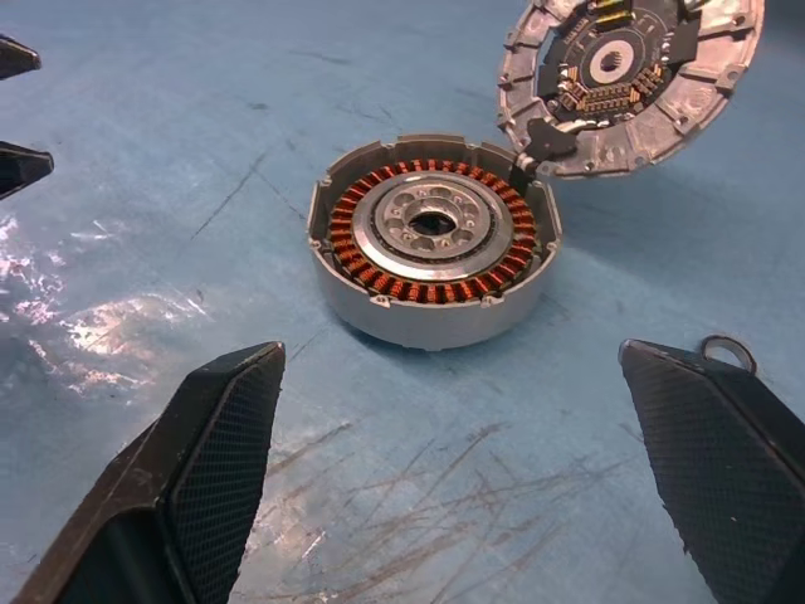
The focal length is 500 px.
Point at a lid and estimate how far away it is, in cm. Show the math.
Location: (610, 82)
Edges: (499, 89), (733, 89)
Span in the image = 733 - 499 = 234 px
Real span: about 8.6 cm
Distance = focal length * real span / span in the image = 500 * 8.6 / 234 = 18.4 cm
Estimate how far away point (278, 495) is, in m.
0.153
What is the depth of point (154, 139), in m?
0.268
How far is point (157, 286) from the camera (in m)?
0.204
